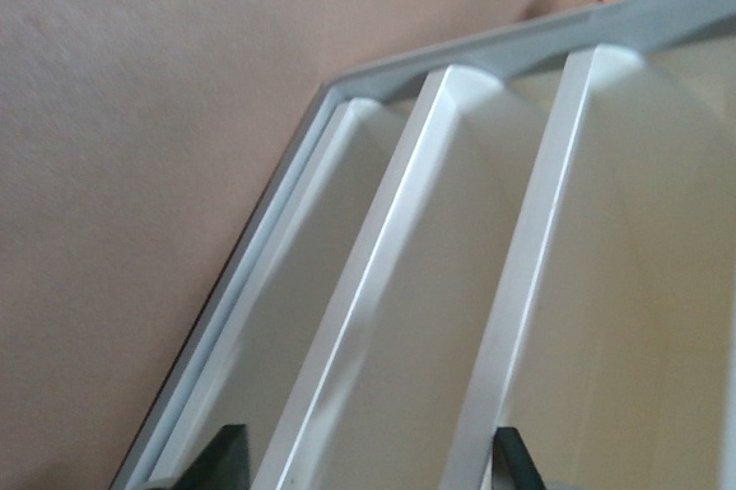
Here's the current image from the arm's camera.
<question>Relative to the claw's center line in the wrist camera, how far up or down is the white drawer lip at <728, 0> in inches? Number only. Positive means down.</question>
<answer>-6.1</answer>
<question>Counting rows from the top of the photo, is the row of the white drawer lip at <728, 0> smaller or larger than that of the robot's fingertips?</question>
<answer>smaller</answer>
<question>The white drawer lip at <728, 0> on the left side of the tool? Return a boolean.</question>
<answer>false</answer>
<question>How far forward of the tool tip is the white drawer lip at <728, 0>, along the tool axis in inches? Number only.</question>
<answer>0.8</answer>
